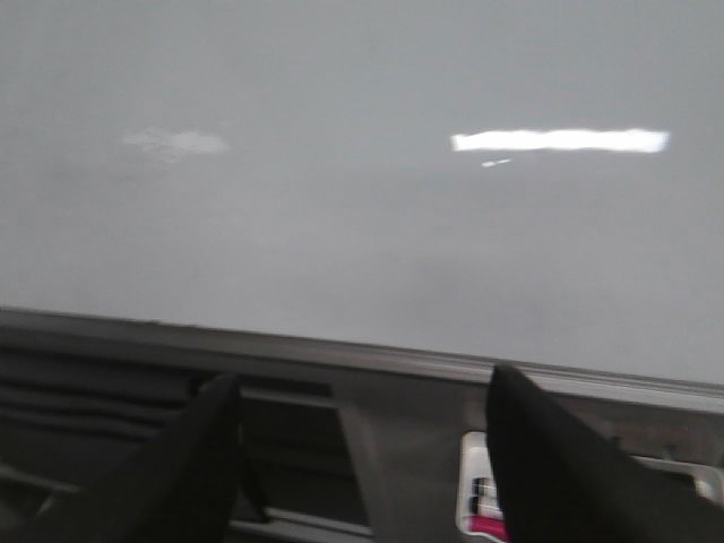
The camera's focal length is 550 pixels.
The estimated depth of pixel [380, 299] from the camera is 0.376 m.
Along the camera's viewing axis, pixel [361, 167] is 0.363 m out.
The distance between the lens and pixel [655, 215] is 0.325 m.
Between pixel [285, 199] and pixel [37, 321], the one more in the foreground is pixel [285, 199].
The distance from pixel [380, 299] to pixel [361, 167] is 0.089 m.
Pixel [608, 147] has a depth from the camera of 0.325 m.
